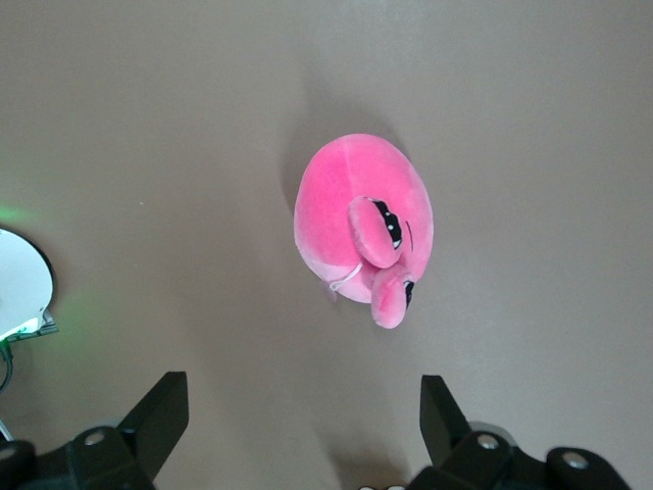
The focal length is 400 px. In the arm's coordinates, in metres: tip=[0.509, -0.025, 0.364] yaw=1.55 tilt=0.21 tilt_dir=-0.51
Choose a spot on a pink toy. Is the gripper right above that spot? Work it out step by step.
Pink toy: at (361, 219)
Spot straight below the gripper: (341, 251)
Error right in the image ≈ 0.020 m
Error up in the image ≈ 0.039 m
Image right, in the arm's axes = (cos(yaw), sin(yaw)) = (cos(1.55), sin(1.55)) = (0.021, 1.000)
Image up, in the arm's axes = (-sin(yaw), cos(yaw)) = (-1.000, 0.021)
Move = error right · image right + error up · image up = 0.020 · (0.021, 1.000) + 0.039 · (-1.000, 0.021) = (-0.039, 0.021) m
Goal = tip + move = (0.509, -0.025) + (-0.039, 0.021) = (0.470, -0.004) m
Length of the move = √((-0.039)² + 0.021²) = 0.044 m
Lined up (within 0.02 m)? 0.044 ≥ 0.02, so no
